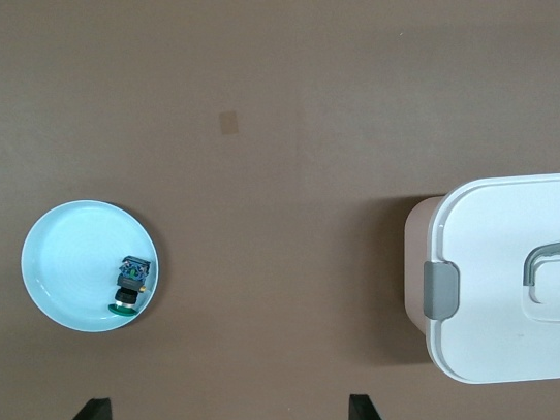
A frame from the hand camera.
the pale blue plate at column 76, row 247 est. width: 18.4 cm
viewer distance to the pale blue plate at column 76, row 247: 56.2 cm
